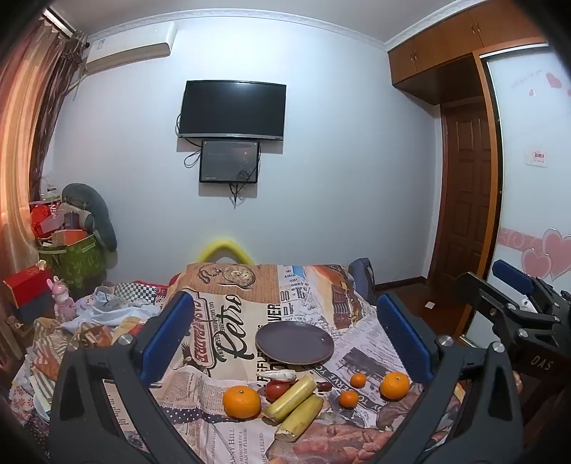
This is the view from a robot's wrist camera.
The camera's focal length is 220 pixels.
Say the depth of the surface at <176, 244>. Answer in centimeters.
144.4 cm
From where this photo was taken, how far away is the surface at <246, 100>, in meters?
1.301 m
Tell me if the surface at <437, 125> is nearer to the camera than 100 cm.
no
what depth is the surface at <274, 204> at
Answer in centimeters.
156.5 cm
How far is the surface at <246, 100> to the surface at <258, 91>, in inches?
4.6 in
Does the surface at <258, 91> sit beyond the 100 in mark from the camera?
no
